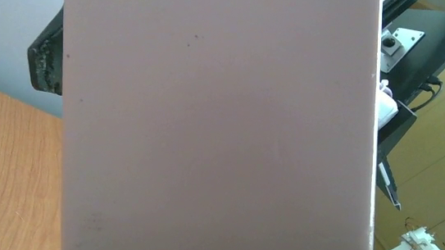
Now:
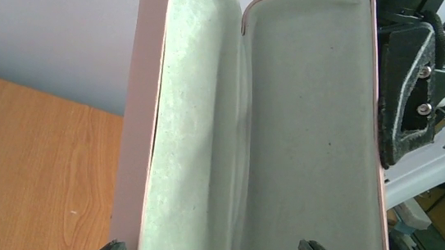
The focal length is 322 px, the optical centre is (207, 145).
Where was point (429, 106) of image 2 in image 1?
moved
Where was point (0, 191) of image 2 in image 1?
out of view
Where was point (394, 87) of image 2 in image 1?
moved
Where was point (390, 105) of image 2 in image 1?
moved
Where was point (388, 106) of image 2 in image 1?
moved
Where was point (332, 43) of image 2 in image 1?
moved
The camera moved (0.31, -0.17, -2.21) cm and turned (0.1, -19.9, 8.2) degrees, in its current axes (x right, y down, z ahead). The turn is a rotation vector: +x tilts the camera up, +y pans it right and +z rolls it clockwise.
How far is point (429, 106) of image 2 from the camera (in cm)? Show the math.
Same point in image 1: it moved, so can't triangulate
Depth ≈ 16.4 cm
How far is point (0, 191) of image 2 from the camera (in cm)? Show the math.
Same point in image 1: out of view, so can't triangulate
Depth ≈ 39.0 cm
